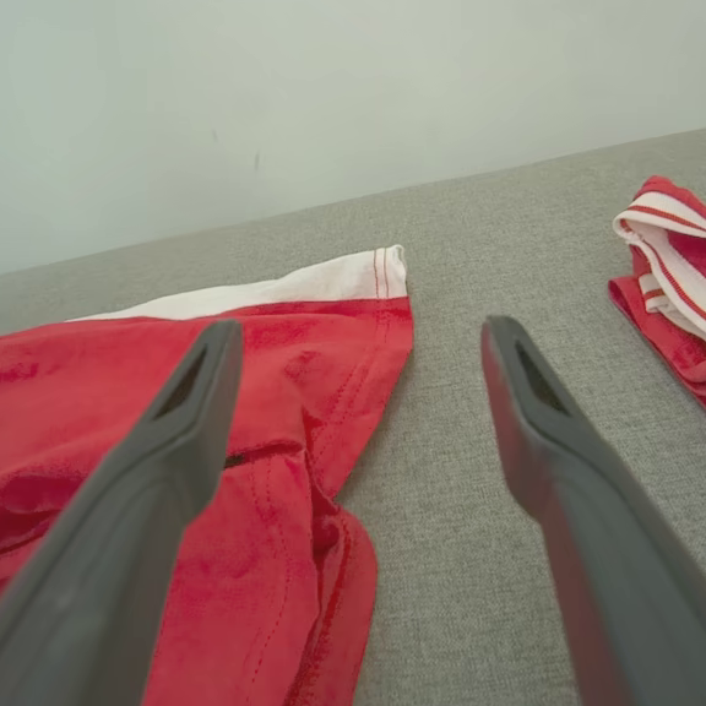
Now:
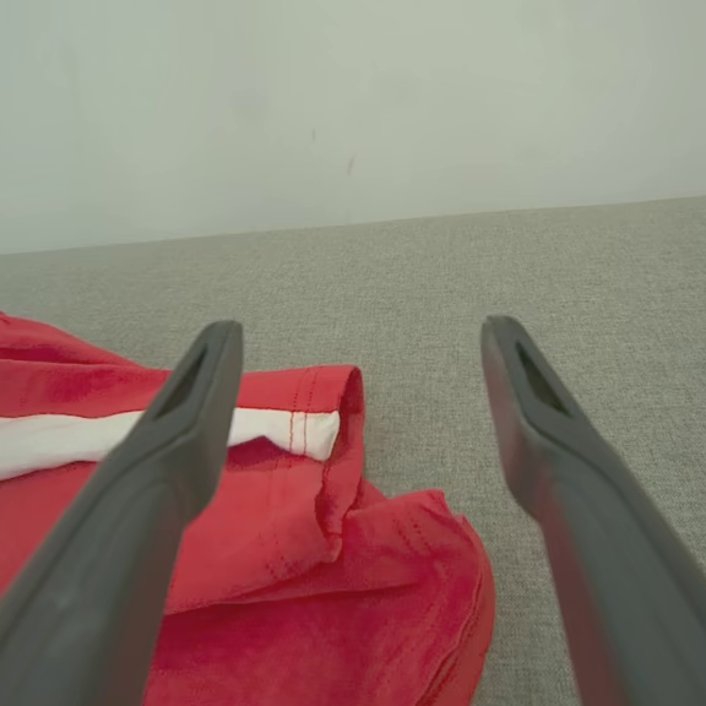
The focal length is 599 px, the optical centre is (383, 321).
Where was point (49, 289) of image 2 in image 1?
out of view
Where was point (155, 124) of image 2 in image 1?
[49, 143]
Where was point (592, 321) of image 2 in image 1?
[480, 279]
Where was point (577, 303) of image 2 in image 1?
[467, 264]
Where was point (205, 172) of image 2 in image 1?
[109, 186]
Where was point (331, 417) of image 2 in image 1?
hidden
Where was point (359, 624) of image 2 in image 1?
[247, 601]
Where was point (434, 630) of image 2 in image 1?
[318, 594]
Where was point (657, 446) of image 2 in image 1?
hidden
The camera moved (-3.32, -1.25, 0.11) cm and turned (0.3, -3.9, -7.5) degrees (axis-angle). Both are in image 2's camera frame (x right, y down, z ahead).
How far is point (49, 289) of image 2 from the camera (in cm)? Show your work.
Same point in image 1: out of view, so can't triangulate
Depth ≈ 42.5 cm
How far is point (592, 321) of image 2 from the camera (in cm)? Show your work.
Same point in image 1: (480, 279)
Lens distortion: small
Without the rotation = (480, 279) rotated by (-0.3, 3.9, 7.5) degrees = (527, 297)
Parallax in x = 527 - 592 = -65 px
Pixels from centre = 527 - 383 = 144 px
Depth = (focal length * move right - pixels from centre * move ahead) / parallax = (599 * (-3.32) - 144 * 0.11) / (-65) = (-1988.68 - 15.84) / (-65) = -2004.52 / (-65) = 30.8 cm
